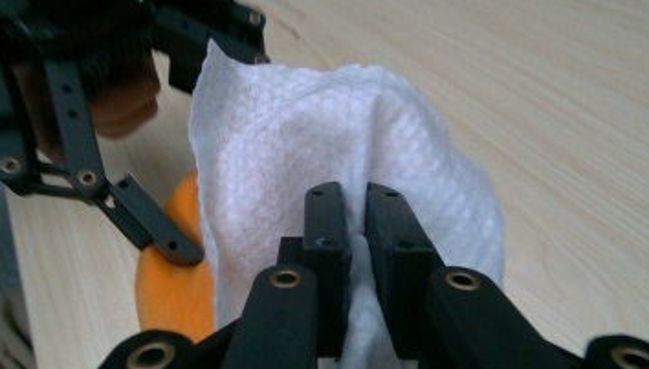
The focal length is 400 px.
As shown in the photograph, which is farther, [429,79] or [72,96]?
[429,79]

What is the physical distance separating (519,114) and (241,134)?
23.1 cm

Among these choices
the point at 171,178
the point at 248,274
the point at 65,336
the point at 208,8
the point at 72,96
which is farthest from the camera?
the point at 171,178

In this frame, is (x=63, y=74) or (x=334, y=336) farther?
(x=63, y=74)

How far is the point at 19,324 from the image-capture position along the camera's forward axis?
0.306 meters

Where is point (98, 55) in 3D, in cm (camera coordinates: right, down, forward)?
(-8.7, -4.9, 14.9)

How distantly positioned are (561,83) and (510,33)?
0.074 metres

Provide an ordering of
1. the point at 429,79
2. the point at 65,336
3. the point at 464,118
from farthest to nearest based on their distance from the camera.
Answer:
the point at 429,79
the point at 464,118
the point at 65,336

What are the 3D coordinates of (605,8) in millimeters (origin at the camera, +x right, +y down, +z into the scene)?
(258, -162, 373)

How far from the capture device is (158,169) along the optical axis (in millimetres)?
272

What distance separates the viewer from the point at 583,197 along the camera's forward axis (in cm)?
23.9

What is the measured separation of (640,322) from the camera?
19.1cm

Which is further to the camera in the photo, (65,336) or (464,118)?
(464,118)

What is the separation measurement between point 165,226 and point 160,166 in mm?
161

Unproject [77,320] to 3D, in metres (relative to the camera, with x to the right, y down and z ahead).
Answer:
(-0.130, 0.072, 0.204)

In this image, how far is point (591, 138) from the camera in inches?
10.57

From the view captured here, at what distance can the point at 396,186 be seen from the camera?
4.96 inches

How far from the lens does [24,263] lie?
22.8cm

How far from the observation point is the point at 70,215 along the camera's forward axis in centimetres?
24.9

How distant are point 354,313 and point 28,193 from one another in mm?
126

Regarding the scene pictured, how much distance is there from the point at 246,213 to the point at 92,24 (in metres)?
0.095

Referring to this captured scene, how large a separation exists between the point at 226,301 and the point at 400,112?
80mm

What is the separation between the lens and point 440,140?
0.464ft
